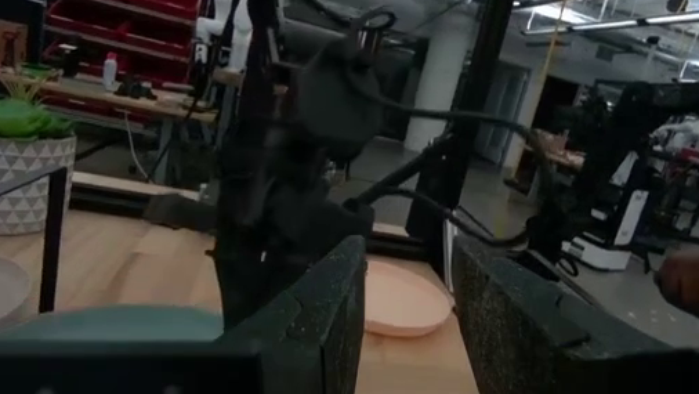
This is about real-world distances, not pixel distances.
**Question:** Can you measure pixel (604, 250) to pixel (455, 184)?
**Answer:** 10.7 ft

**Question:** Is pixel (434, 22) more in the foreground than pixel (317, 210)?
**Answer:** no

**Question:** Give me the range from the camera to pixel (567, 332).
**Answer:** 0.2 ft

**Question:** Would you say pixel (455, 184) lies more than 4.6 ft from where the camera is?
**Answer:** no

